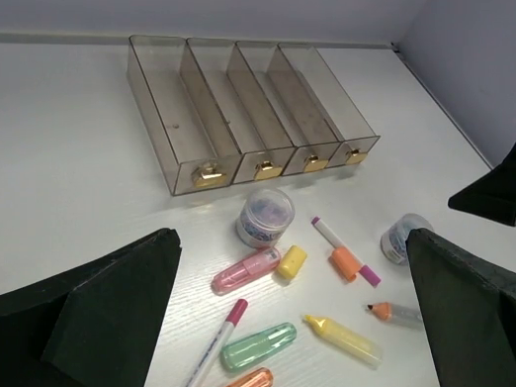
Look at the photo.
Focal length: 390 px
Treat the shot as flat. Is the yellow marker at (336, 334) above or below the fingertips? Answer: below
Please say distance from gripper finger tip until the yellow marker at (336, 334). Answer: 32.1 cm
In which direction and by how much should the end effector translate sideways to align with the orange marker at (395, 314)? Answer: right by 11.8 cm
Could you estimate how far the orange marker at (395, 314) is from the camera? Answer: 48.8 cm
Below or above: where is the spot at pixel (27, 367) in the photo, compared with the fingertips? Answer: below
